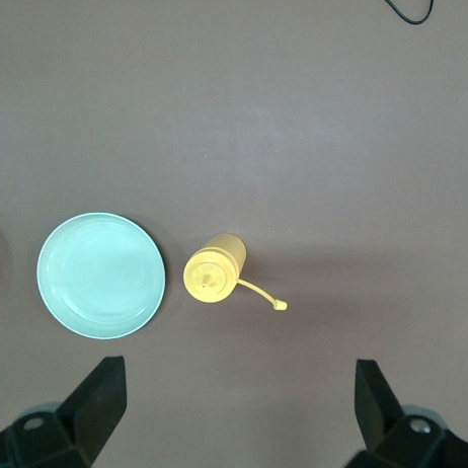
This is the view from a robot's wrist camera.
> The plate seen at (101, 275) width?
about 0.196 metres
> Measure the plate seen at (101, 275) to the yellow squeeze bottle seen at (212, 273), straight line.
about 0.263 metres
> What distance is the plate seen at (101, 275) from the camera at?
about 0.616 metres
